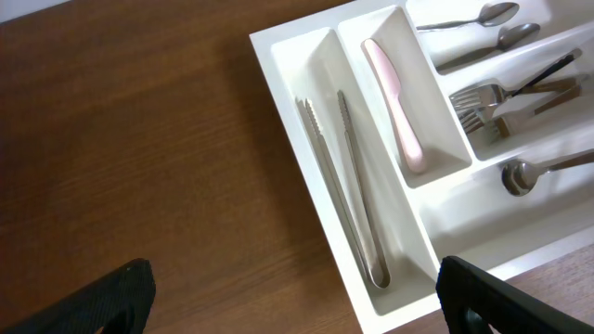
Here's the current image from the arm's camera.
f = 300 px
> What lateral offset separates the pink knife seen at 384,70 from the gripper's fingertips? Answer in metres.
0.107 m to the right
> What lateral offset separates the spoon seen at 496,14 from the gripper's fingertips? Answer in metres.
0.255 m to the right
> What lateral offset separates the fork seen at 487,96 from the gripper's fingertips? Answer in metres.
0.232 m to the right
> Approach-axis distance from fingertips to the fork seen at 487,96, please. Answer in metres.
0.296 m
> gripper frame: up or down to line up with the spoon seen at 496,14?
up
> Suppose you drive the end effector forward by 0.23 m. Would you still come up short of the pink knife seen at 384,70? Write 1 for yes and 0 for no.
1
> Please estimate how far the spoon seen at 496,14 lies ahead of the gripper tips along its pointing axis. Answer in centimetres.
36.1 cm
